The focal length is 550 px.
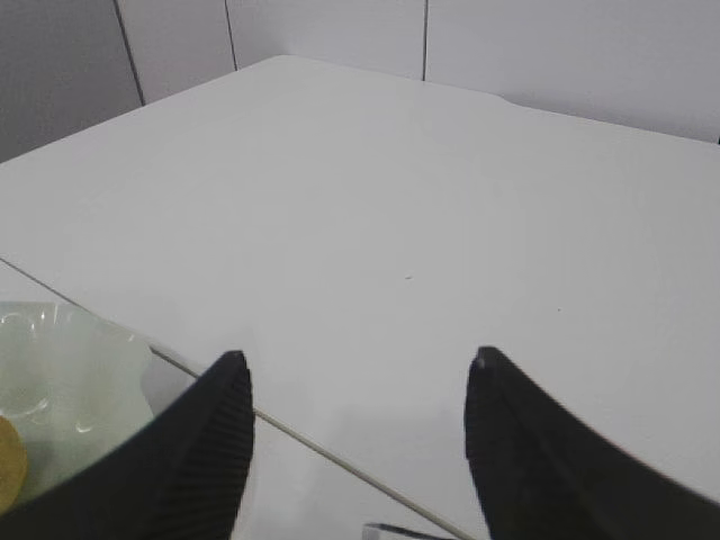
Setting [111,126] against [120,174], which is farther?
[111,126]

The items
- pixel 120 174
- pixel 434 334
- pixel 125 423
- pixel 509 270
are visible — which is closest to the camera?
pixel 125 423

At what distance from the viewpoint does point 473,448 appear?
113 mm

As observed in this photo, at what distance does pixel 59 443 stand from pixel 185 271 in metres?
0.175

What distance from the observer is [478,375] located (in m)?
0.107

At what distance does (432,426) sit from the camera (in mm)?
335

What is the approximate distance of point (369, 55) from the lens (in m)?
0.880

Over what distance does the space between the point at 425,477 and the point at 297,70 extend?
75.0 cm

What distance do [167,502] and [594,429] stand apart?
0.318 meters

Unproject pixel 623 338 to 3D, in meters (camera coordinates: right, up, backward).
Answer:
(0.184, -0.063, -0.391)

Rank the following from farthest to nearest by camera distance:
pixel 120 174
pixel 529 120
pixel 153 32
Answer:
pixel 153 32, pixel 529 120, pixel 120 174

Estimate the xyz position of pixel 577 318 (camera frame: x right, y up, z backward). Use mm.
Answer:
(158, -52, -409)

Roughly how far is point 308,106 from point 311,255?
360 mm

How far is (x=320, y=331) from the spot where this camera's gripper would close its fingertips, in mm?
289

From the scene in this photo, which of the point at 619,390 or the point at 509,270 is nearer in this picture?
the point at 619,390

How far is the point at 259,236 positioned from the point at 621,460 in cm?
45.7

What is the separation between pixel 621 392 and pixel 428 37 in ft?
2.009

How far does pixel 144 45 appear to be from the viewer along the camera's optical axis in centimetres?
118.1

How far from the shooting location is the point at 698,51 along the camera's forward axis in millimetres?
633

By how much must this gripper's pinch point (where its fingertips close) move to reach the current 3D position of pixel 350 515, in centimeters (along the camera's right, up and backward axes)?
(-0.5, -11.5, -17.1)

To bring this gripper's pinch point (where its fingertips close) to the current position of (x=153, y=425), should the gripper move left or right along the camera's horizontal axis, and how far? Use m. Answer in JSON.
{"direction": "left", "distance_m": 0.031}

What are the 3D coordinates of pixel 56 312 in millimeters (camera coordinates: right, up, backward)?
(-194, -40, -354)

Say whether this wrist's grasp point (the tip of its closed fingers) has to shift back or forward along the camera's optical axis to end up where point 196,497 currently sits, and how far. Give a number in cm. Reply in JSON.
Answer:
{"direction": "back", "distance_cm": 4.1}

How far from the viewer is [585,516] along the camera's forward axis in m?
0.063

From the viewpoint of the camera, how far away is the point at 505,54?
75.8 centimetres

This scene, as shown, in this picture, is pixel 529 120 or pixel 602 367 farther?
pixel 529 120

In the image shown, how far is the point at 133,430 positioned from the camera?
0.289m
